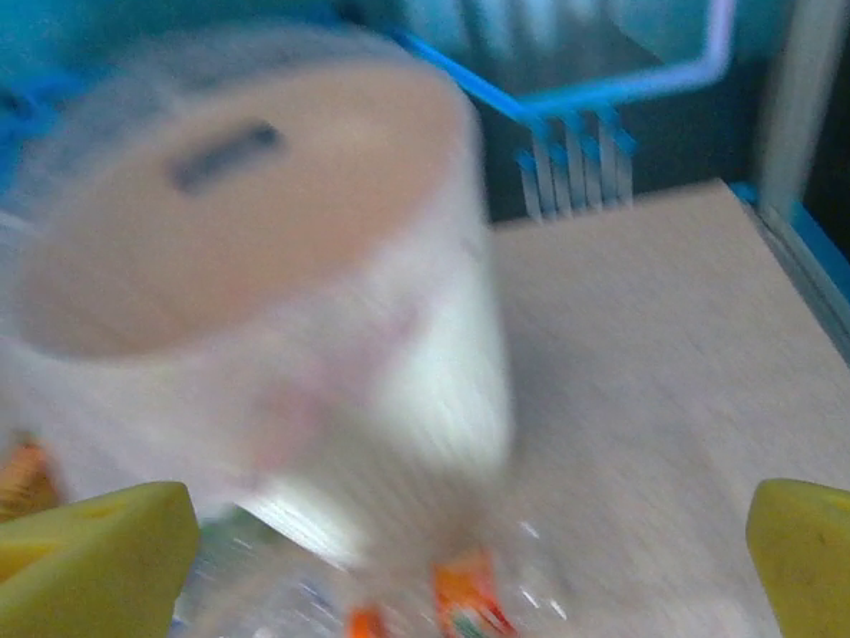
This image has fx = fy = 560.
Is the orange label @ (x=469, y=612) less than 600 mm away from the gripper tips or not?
Yes

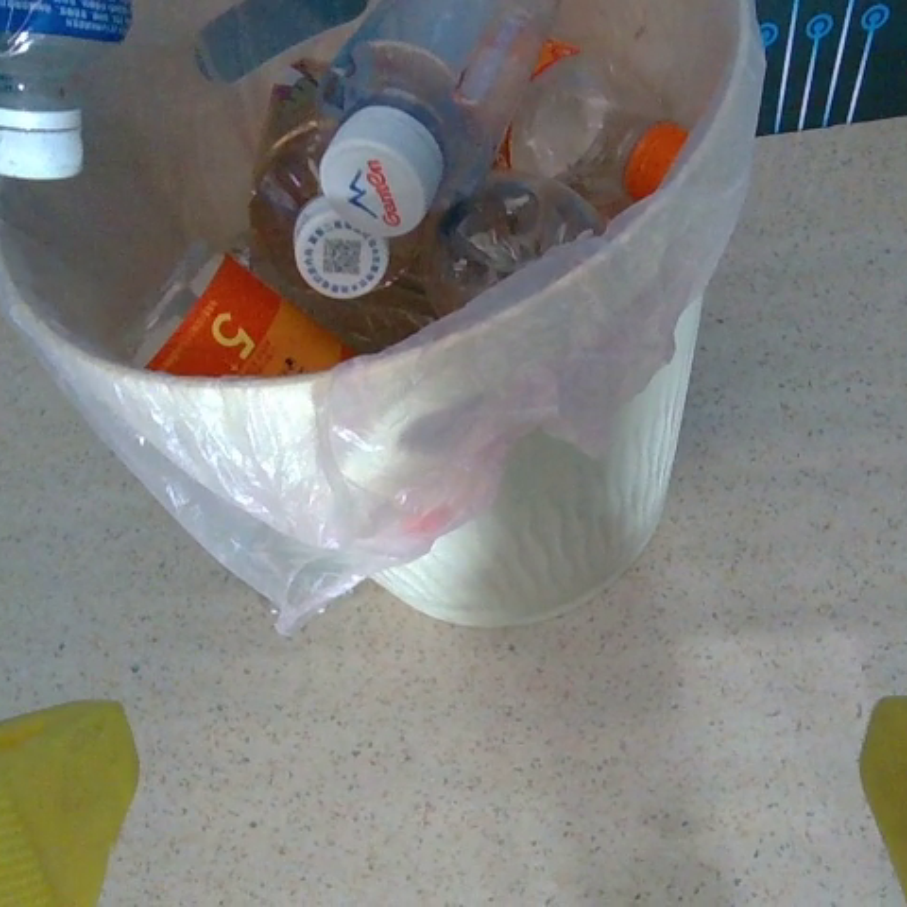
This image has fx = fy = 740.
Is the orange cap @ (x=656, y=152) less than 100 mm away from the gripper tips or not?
No

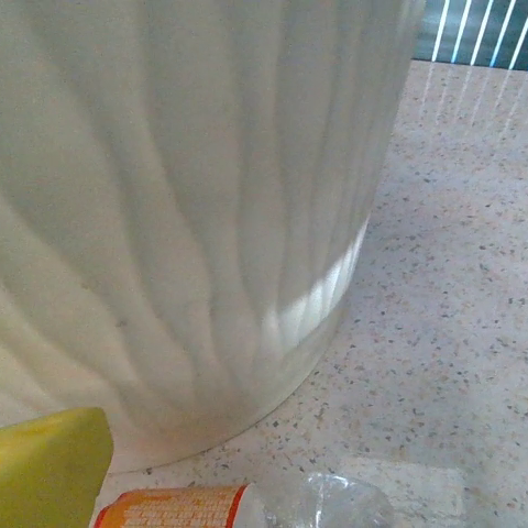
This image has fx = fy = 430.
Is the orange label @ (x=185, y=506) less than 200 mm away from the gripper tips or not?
Yes

